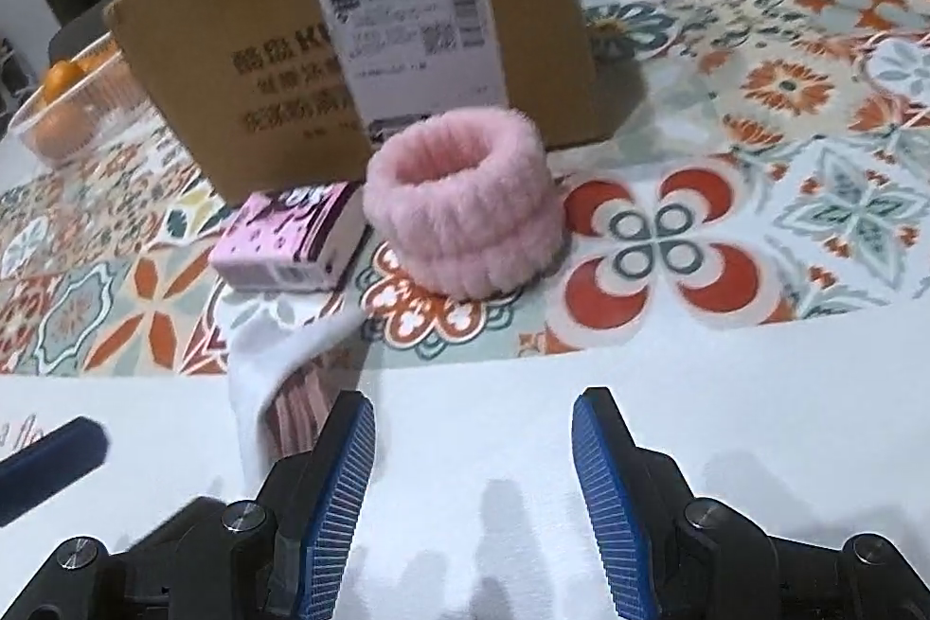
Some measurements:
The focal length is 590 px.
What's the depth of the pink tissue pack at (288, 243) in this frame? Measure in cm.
25.6 centimeters
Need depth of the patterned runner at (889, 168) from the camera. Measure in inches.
8.4 inches
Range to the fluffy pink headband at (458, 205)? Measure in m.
0.208 meters
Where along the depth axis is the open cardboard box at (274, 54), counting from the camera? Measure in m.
0.258 meters
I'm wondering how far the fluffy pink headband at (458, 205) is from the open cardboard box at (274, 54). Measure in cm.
12.9 centimeters
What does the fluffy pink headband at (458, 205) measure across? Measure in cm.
6.9 centimeters
